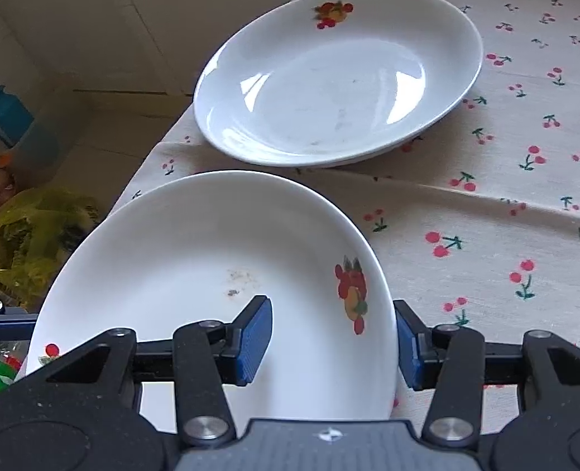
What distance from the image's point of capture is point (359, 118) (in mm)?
238

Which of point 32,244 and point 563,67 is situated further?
point 32,244

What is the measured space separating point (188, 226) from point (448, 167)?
0.13 metres

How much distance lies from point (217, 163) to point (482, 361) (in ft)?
0.70

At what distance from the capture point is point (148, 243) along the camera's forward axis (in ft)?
0.63

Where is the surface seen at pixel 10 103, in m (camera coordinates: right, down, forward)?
(-1.011, -0.445, 1.185)

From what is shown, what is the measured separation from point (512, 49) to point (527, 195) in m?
0.13

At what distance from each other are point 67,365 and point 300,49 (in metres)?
0.27

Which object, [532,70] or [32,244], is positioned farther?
[32,244]

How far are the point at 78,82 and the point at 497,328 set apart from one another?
1605mm

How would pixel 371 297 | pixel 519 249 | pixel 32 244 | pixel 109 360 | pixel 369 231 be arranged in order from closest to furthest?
pixel 109 360 → pixel 371 297 → pixel 519 249 → pixel 369 231 → pixel 32 244

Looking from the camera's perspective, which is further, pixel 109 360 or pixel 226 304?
pixel 226 304

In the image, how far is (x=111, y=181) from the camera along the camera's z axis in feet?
3.96

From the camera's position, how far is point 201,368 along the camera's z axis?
78mm

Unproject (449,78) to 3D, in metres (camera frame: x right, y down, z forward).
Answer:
(0.091, -0.090, 0.216)

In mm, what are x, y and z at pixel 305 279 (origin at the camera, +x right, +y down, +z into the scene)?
(6, 17, 163)

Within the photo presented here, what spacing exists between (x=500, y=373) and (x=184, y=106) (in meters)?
1.23

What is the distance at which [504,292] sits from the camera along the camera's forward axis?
15.9 centimetres

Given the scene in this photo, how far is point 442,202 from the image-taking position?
19.2 centimetres

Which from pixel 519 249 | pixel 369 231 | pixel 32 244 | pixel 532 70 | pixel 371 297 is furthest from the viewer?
pixel 32 244

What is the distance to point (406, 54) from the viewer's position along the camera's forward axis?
256mm

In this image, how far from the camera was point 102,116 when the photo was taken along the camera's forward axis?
1424mm

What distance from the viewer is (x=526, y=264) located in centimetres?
16.1
